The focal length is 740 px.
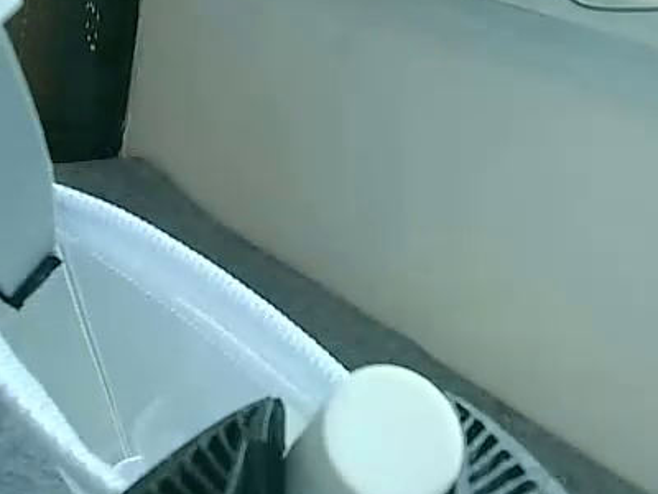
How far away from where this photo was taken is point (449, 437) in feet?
0.349

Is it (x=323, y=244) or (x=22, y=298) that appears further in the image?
(x=323, y=244)

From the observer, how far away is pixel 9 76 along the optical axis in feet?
0.356

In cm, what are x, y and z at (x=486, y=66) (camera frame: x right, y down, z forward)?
(10.1, -11.6, 48.0)

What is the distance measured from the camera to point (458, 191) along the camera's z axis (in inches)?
20.07

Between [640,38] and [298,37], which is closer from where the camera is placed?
[640,38]

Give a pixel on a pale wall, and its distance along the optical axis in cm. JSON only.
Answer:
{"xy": [542, 180], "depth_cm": 46.7}

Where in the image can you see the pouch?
(148, 344)

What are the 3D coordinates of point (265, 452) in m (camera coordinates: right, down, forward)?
(-0.010, 0.031, 0.112)

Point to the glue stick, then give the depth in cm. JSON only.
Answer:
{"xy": [370, 435], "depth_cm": 10.6}

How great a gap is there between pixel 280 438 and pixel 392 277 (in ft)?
1.461

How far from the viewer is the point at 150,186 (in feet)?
2.352

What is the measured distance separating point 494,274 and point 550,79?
0.429 ft

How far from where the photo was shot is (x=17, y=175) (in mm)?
125

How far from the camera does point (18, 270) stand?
146mm

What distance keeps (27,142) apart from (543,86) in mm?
389

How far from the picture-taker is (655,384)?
436 millimetres

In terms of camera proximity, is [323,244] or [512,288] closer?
[512,288]

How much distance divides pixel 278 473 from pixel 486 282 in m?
0.407

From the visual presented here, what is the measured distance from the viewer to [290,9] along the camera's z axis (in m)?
0.591
